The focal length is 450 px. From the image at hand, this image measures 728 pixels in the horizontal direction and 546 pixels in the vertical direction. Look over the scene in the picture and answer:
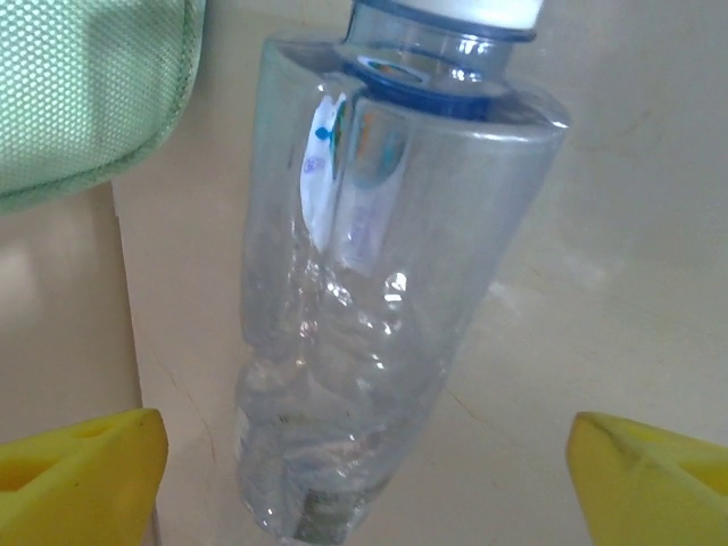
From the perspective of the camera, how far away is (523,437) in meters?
0.139

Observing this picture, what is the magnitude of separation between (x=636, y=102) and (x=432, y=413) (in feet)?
0.364

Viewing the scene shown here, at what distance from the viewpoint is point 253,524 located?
29.3cm

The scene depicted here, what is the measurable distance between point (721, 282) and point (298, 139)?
0.091 m

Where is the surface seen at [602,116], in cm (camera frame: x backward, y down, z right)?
(-9.1, -3.2, 5.0)

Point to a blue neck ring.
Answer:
(428, 99)

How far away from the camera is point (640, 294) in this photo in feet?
0.335

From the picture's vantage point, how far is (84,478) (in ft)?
0.224

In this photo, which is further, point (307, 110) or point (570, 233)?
point (570, 233)

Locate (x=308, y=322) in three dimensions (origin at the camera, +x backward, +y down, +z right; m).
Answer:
(-0.096, 0.011, -0.011)

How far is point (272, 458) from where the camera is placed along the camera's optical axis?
12.3 centimetres

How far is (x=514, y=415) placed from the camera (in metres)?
0.137

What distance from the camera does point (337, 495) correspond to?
12.3 centimetres

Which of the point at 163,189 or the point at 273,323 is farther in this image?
the point at 163,189

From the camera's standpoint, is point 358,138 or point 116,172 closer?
point 358,138

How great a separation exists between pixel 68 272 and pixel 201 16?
0.180m

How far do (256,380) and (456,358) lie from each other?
62 mm

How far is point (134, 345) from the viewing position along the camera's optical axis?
0.288m
